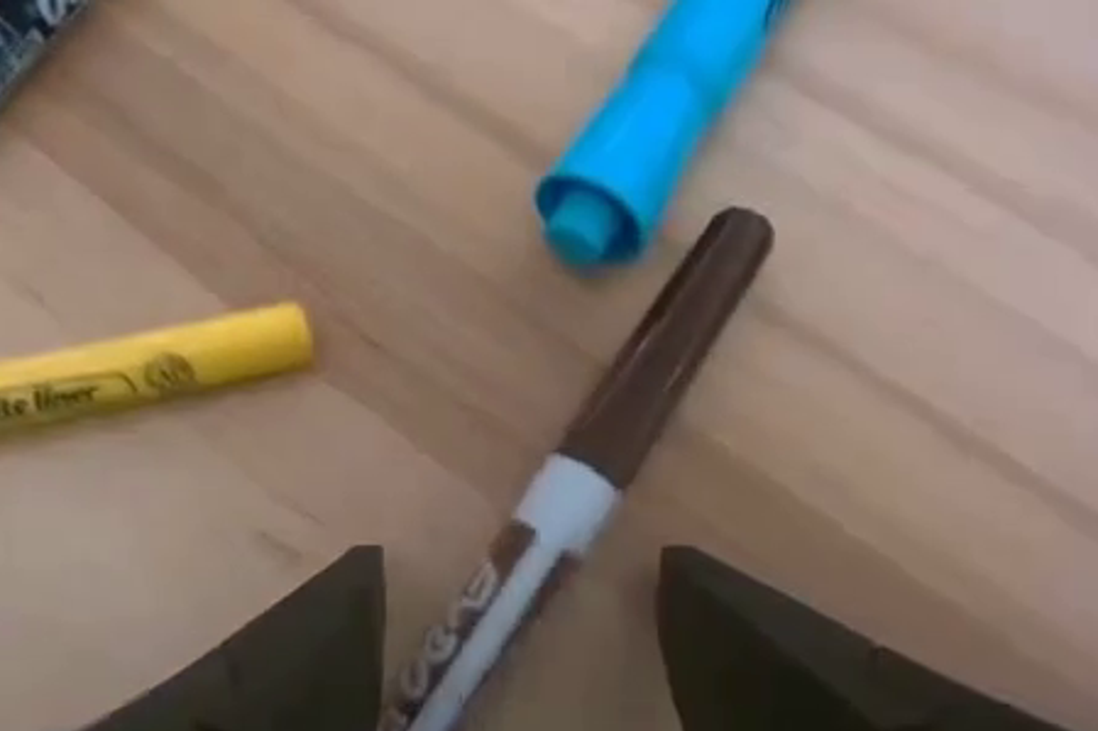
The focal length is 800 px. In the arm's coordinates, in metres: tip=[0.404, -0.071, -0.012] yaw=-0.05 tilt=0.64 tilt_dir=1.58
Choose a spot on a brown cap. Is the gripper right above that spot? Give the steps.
Brown cap: pixel (671, 345)
Spot straight below the gripper: (531, 580)
Gap right in the picture ≈ 0.019 m
Gap up in the picture ≈ 0.032 m
Picture right, in the arm's axes = (cos(yaw), sin(yaw)) = (cos(-0.05), sin(-0.05)) = (0.999, -0.050)
Picture up, in the arm's axes = (-sin(yaw), cos(yaw)) = (0.050, 0.999)
Move = gap right × picture right + gap up × picture up = 0.019 × (0.999, -0.050) + 0.032 × (0.050, 0.999) = (0.021, 0.031) m
Target = tip + move = (0.404, -0.071) + (0.021, 0.031) = (0.425, -0.040) m
Distance to move = √(0.021² + 0.031²) = 0.037 m
Lined up (within 0.02 m)? 0.037 ≥ 0.02, so no
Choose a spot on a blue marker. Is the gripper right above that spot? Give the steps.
Blue marker: pixel (663, 111)
Spot straight below the gripper: (531, 580)
Gap right in the picture ≈ 0.020 m
Gap up in the picture ≈ 0.066 m
Picture right, in the arm's axes = (cos(yaw), sin(yaw)) = (cos(-0.05), sin(-0.05)) = (0.999, -0.050)
Picture up, in the arm's axes = (-sin(yaw), cos(yaw)) = (0.050, 0.999)
Move = gap right × picture right + gap up × picture up = 0.020 × (0.999, -0.050) + 0.066 × (0.050, 0.999) = (0.023, 0.065) m
Target = tip + move = (0.404, -0.071) + (0.023, 0.065) = (0.427, -0.006) m
Distance to move = √(0.023² + 0.065²) = 0.069 m
Lined up (within 0.02 m)? 0.069 ≥ 0.02, so no
